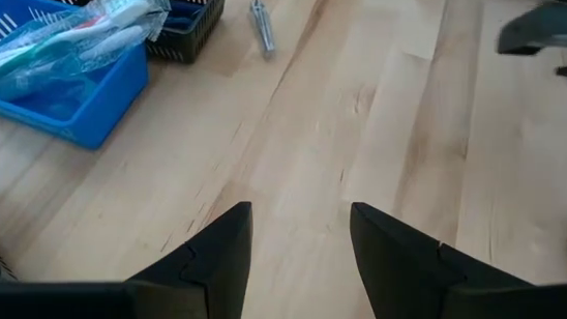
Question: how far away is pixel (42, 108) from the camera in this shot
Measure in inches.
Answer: Looks like 11.7 inches.

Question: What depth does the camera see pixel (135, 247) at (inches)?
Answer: I'd say 9.6 inches.

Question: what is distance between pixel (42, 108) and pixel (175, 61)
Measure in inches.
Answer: About 5.1 inches apart.

